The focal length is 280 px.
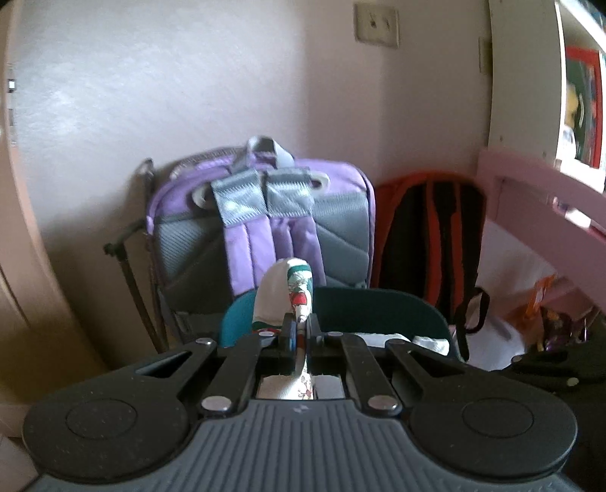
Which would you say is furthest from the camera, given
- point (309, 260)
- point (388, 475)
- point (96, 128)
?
point (96, 128)

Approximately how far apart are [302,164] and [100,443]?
30.5 centimetres

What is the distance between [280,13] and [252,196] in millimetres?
350

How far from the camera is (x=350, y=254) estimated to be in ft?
1.250

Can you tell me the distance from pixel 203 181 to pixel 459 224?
48.6 cm

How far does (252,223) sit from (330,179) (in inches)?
4.12

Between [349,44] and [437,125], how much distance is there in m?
0.240

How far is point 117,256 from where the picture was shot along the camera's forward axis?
1.396ft

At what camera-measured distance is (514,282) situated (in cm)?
79.3

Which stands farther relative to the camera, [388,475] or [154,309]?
[154,309]

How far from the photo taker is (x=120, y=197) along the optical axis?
461mm

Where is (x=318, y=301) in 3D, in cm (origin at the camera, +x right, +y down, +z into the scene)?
(2.1, 5.8, 32.7)

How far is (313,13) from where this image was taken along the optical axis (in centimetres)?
36.1

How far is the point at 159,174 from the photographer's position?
45.7 cm

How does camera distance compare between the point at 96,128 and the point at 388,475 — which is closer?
the point at 388,475

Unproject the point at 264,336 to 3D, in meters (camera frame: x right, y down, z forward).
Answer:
(-0.013, 0.031, 0.101)

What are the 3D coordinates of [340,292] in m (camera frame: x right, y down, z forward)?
(0.046, 0.047, 0.318)

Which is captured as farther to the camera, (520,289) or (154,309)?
(520,289)

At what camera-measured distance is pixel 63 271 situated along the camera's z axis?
0.491m

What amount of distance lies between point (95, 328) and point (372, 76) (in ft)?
2.814

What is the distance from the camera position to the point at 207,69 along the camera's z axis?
0.386 metres

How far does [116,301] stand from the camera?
21.97 inches

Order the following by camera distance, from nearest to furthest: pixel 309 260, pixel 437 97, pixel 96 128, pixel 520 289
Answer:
1. pixel 309 260
2. pixel 96 128
3. pixel 437 97
4. pixel 520 289
